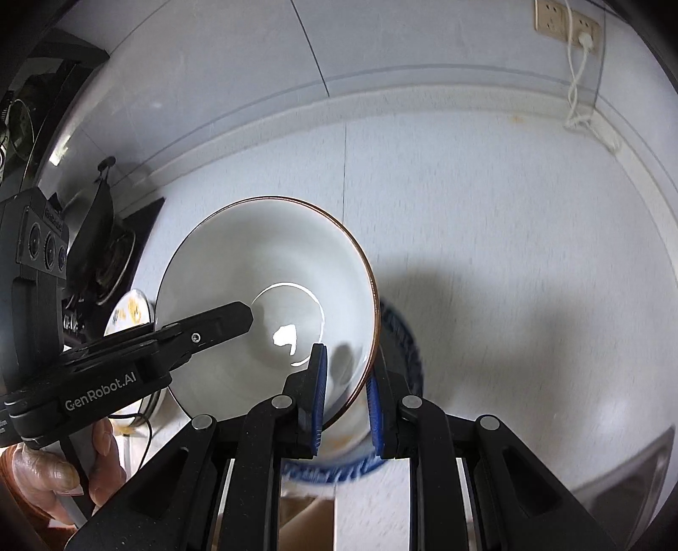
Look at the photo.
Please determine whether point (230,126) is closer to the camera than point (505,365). No.
